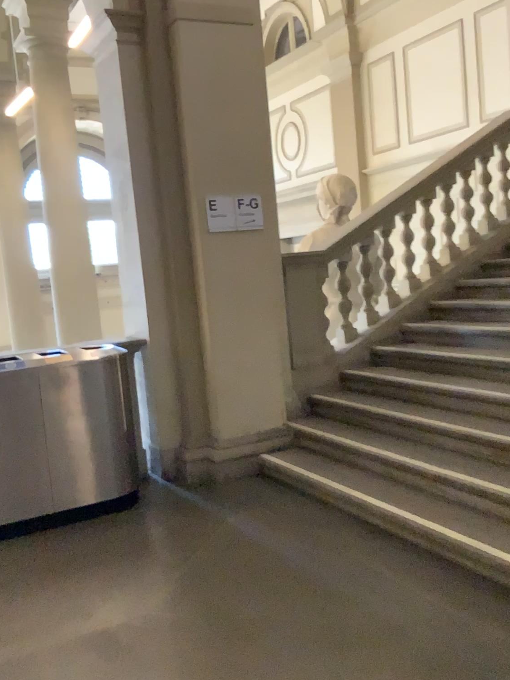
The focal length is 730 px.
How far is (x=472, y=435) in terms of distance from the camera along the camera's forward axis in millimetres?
4094

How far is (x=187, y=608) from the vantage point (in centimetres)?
316

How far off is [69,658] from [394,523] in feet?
5.53

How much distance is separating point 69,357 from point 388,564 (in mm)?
2236

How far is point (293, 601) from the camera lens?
3.12m

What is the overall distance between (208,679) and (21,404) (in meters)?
2.23

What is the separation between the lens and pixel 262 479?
16.4ft

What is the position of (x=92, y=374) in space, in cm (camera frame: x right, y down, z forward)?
(-99, 21, 447)

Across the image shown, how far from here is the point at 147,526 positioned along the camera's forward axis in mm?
4256

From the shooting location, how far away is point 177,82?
500 cm

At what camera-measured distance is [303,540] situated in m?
3.81

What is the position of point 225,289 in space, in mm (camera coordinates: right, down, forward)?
(-201, -343, 4962)

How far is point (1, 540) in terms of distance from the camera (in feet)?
13.8

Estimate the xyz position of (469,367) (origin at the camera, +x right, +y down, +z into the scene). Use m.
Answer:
(1.45, 0.19, 4.87)

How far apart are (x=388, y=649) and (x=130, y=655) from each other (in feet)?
3.22

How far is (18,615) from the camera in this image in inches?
129

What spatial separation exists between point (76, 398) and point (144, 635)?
1808 millimetres

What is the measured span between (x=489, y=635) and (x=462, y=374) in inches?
92.8
